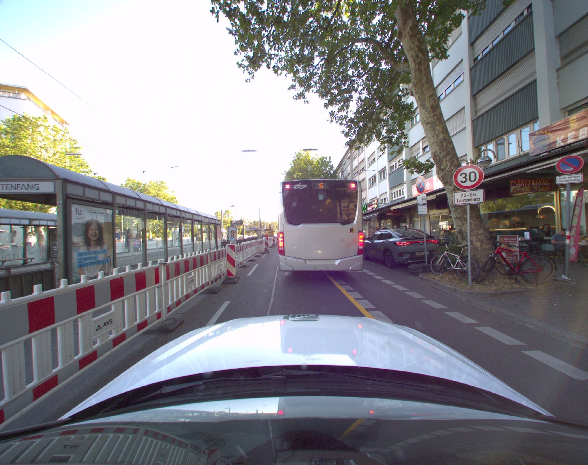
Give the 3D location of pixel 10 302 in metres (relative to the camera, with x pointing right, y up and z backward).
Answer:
(-4.77, -1.17, -3.65)

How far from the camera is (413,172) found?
7.25 meters

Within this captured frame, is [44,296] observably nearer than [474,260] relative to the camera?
Yes

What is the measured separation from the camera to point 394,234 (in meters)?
8.96

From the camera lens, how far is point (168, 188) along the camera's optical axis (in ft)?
224

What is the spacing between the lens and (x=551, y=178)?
845 centimetres

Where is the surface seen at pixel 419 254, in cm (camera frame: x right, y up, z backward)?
(453, -85, -822)

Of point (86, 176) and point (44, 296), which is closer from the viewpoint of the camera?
point (44, 296)

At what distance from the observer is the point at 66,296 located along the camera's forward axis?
4583 mm

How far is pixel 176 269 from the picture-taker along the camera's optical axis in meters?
4.08

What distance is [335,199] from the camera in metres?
6.38

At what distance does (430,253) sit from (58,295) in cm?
1050

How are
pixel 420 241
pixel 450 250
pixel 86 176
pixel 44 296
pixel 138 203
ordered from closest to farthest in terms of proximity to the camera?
pixel 44 296
pixel 86 176
pixel 450 250
pixel 138 203
pixel 420 241

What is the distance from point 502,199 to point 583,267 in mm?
7129

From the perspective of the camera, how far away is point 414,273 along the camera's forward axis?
7.45 metres

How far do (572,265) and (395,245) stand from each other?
537 cm

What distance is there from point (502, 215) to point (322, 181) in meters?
18.0

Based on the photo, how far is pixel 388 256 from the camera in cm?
893

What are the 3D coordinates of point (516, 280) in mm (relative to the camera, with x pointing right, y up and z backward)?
(5370, -1188, -5410)

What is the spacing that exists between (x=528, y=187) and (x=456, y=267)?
18.8 feet

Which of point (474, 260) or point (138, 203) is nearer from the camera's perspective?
point (474, 260)

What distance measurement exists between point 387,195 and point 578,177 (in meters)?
16.8

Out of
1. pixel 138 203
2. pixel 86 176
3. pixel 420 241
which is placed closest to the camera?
pixel 86 176
